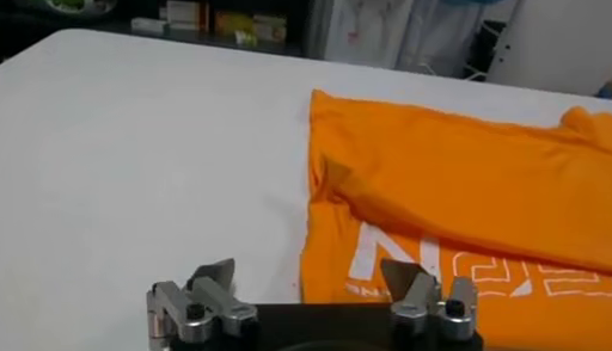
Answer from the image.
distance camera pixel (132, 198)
around 0.280 m
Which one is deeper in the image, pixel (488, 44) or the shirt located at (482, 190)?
pixel (488, 44)
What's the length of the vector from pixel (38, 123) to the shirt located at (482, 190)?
around 0.400 m
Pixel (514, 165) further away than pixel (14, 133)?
yes
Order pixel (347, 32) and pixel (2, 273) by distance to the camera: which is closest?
pixel (2, 273)
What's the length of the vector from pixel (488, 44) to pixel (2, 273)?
around 1.926 m
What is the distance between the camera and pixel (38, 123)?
around 0.340 m
